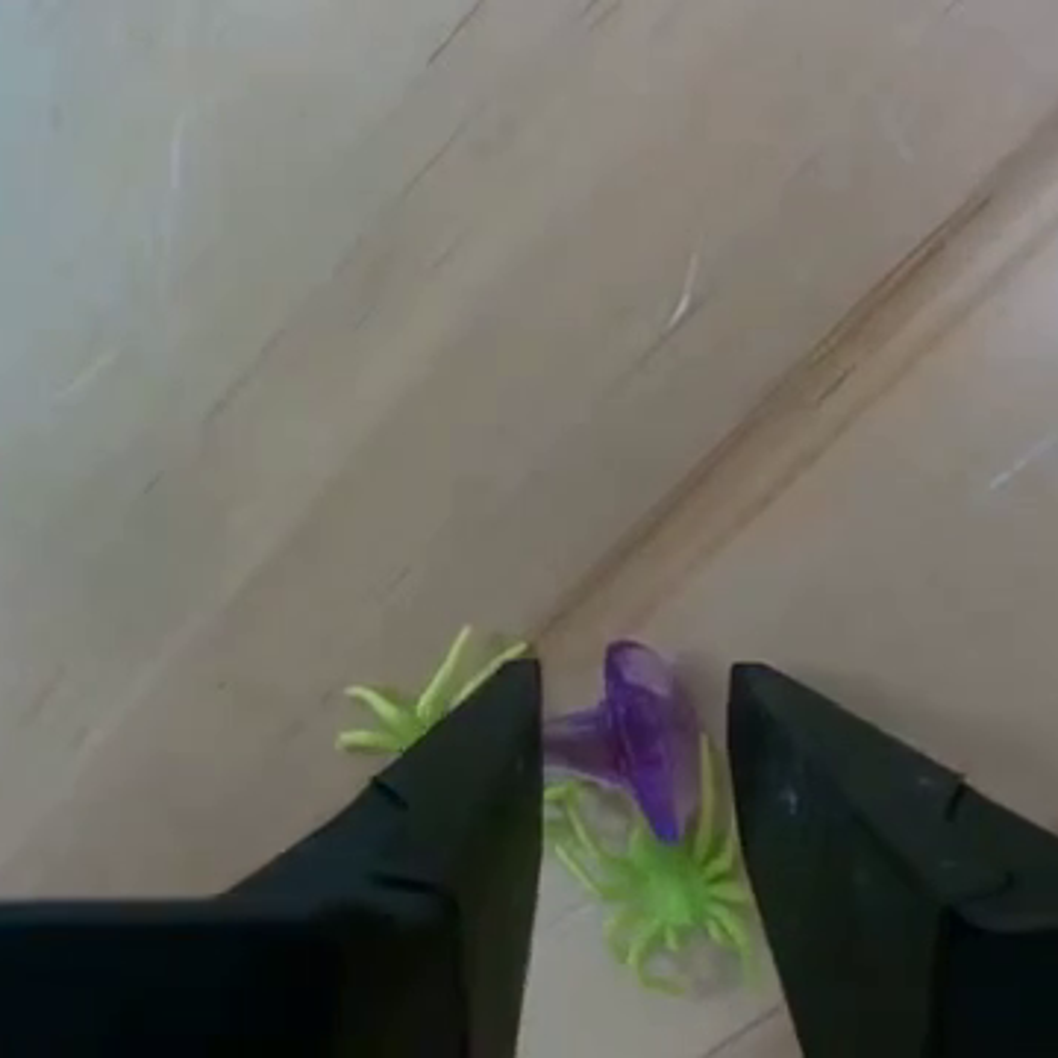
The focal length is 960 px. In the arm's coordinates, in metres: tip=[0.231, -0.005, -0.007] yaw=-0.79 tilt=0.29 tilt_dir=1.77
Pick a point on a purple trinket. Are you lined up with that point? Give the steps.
Purple trinket: pixel (633, 727)
Going straight down, the gripper lands at: (644, 694)
Offset right in the image ~ -0.001 m
Offset up in the image ~ -0.004 m
Image right, in the arm's axes = (cos(yaw), sin(yaw)) = (cos(-0.79), sin(-0.79)) = (0.704, -0.710)
Image up, in the arm's axes = (-sin(yaw), cos(yaw)) = (0.710, 0.704)
Move = offset right * image right + offset up * image up = -0.001 * (0.704, -0.710) + (-0.004) * (0.710, 0.704) = (-0.004, -0.002) m
Goal = tip + move = (0.231, -0.005) + (-0.004, -0.002) = (0.227, -0.007) m
Distance to move = sqrt((-0.004)**2 + (-0.002)**2) = 0.004 m
Lined up (within 0.02 m)? 0.004 < 0.02, so yes
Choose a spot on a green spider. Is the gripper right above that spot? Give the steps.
Green spider: pixel (662, 891)
Going straight down, the gripper lands at: (644, 694)
Offset right in the image ~ 0.003 m
Offset up in the image ~ -0.027 m
Image right, in the arm's axes = (cos(yaw), sin(yaw)) = (cos(-0.79), sin(-0.79)) = (0.704, -0.710)
Image up, in the arm's axes = (-sin(yaw), cos(yaw)) = (0.710, 0.704)
Move = offset right * image right + offset up * image up = 0.003 * (0.704, -0.710) + (-0.027) * (0.710, 0.704) = (-0.017, -0.021) m
Goal = tip + move = (0.231, -0.005) + (-0.017, -0.021) = (0.214, -0.026) m
Distance to move = sqrt((-0.017)**2 + (-0.021)**2) = 0.027 m
Lined up (within 0.02 m)? 0.027 >= 0.02, so no
